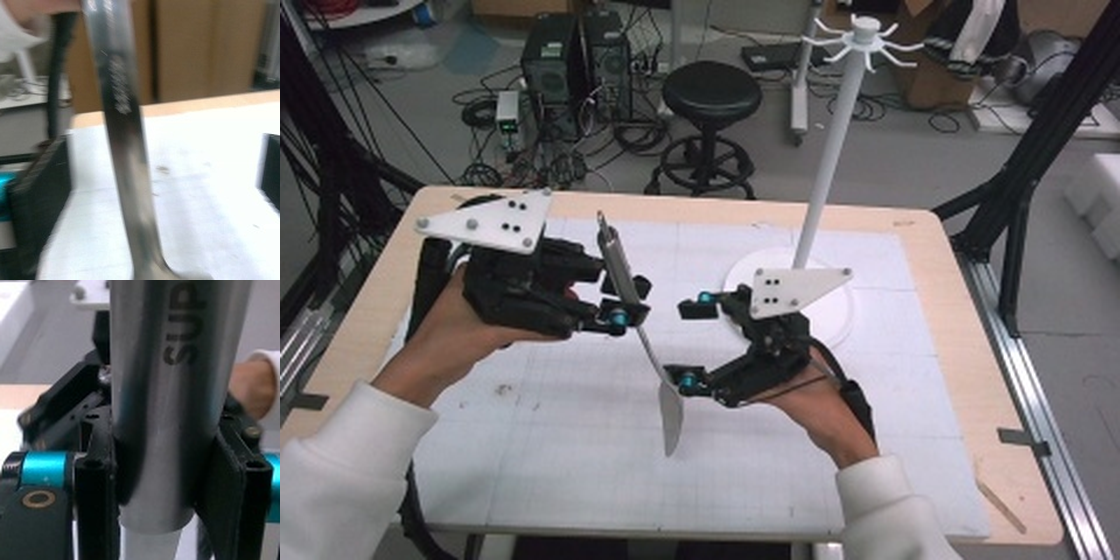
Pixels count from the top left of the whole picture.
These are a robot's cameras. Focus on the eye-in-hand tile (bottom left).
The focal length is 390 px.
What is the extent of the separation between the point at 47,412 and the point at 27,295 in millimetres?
2385

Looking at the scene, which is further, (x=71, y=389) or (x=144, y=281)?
(x=71, y=389)

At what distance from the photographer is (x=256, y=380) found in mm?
297

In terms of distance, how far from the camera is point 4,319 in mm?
1986

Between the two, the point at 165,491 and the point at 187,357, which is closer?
the point at 187,357

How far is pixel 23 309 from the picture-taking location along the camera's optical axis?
2315mm

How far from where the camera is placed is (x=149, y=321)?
6.8 cm

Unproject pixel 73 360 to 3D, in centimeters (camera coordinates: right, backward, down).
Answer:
(-35.4, -202.3, -31.5)

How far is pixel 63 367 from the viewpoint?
195.4cm

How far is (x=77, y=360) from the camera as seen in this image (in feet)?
6.64

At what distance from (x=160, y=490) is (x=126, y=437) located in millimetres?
17

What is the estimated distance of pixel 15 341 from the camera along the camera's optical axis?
2.14 m

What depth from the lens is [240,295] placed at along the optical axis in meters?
0.07

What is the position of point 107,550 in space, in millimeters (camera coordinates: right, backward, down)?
(-7, -84, 29)

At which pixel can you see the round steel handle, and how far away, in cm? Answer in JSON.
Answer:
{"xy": [174, 365], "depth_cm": 7.3}

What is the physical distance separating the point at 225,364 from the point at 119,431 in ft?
0.10

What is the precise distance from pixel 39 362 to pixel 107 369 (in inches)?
73.65

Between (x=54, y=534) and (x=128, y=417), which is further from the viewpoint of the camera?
(x=128, y=417)
